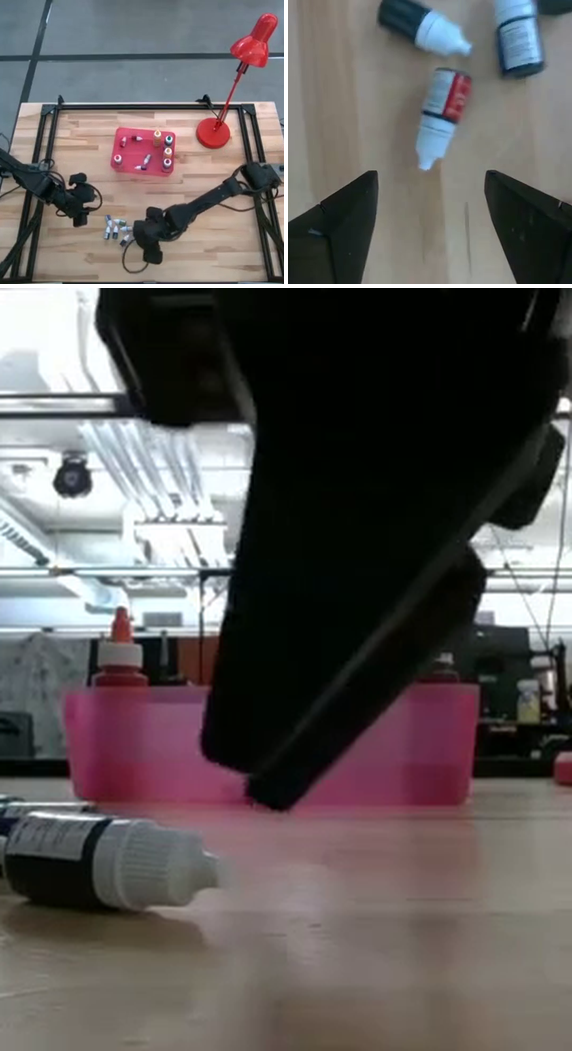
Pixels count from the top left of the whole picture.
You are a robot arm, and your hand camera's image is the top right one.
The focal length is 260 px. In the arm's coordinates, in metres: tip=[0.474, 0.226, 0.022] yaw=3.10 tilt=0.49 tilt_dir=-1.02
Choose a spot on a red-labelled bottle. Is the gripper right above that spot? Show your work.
Red-labelled bottle: pixel (442, 110)
Where the gripper would land: (447, 181)
Gap right in the picture ≈ 0.001 m
Gap up in the picture ≈ 0.033 m
Picture right, in the arm's axes = (cos(yaw), sin(yaw)) = (cos(3.10), sin(3.10)) = (-0.999, 0.042)
Picture up, in the arm's axes = (-sin(yaw), cos(yaw)) = (-0.042, -0.999)
Move = gap right × picture right + gap up × picture up = 0.001 × (-0.999, 0.042) + 0.033 × (-0.042, -0.999) = (-0.002, -0.033) m
Goal = tip + move = (0.474, 0.226) + (-0.002, -0.033) = (0.472, 0.193) m
Length of the move = √((-0.002)² + (-0.033)²) = 0.033 m
Lined up (within 0.02 m)? 0.033 ≥ 0.02, so no
